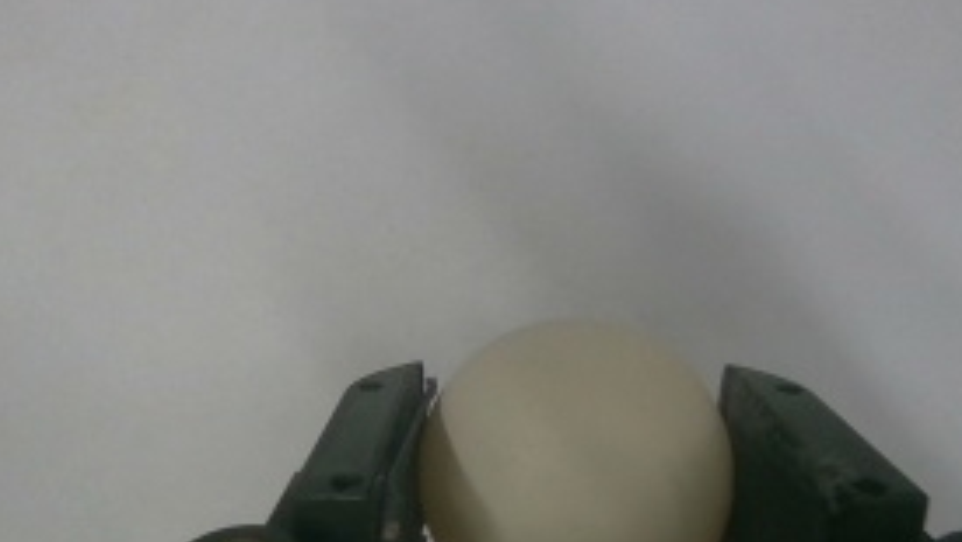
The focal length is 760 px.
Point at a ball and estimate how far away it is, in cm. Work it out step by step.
Location: (575, 470)
Edge pixels: (421, 473), (732, 473)
Span in the image = 732 - 421 = 311 px
Real span ~ 3.2 cm
Distance from the camera = focal length * real span / span in the image = 760 * 3.2 / 311 = 7.8 cm
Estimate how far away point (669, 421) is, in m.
0.075
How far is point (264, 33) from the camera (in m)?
0.172
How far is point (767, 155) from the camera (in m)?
0.170
